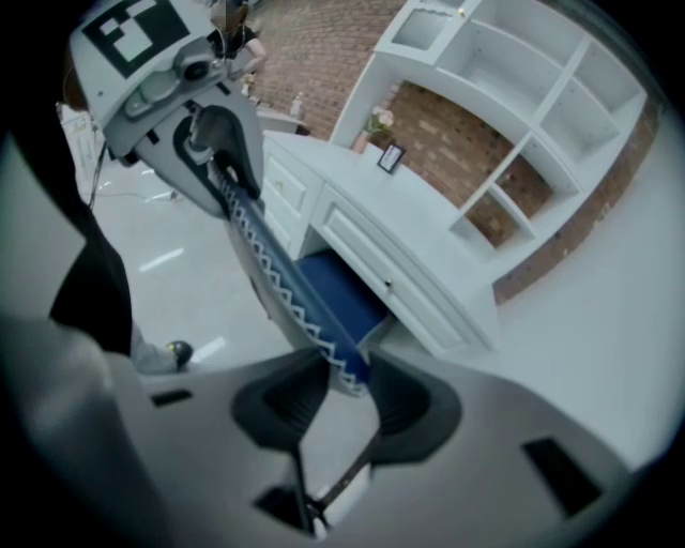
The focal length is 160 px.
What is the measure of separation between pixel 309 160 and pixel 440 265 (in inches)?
18.78

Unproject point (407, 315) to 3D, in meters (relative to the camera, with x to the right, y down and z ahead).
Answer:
(0.155, 0.121, 0.405)

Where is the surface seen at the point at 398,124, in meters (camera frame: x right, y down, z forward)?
(0.286, -0.835, 0.714)

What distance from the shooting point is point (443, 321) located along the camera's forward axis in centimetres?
34.6

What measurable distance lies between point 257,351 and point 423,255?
805 millimetres

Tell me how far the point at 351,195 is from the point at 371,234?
11.2 cm

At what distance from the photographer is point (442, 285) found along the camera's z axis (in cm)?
31.6

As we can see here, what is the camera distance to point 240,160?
11.0 cm

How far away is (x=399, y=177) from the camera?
786mm

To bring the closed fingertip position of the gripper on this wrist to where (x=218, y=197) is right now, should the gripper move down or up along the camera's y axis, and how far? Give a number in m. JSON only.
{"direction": "up", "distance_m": 0.114}

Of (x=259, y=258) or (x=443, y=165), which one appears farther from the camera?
(x=443, y=165)

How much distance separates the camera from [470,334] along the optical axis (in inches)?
12.17

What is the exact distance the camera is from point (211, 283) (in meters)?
0.731

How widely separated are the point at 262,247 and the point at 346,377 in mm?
103

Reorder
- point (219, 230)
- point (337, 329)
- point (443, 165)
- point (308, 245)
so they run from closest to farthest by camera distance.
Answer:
point (337, 329), point (308, 245), point (443, 165), point (219, 230)

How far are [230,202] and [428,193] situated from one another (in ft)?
2.862

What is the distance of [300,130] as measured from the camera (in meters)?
1.066

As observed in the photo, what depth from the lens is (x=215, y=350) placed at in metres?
0.568

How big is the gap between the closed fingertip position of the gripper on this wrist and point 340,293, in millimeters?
501

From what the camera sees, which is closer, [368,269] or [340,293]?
[368,269]

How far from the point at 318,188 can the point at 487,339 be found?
0.580 metres

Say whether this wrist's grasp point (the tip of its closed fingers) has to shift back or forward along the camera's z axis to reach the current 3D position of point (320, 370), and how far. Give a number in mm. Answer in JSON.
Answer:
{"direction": "back", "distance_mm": 22}

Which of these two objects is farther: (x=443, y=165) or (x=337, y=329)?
(x=443, y=165)

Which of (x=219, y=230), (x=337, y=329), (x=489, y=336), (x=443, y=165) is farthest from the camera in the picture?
(x=219, y=230)

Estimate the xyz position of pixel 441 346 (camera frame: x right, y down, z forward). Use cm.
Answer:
(24.9, 20.6, 37.3)

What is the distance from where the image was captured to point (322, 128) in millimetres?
1001

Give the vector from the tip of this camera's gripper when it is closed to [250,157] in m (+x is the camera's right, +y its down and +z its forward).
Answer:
(-0.080, -0.152, 0.005)
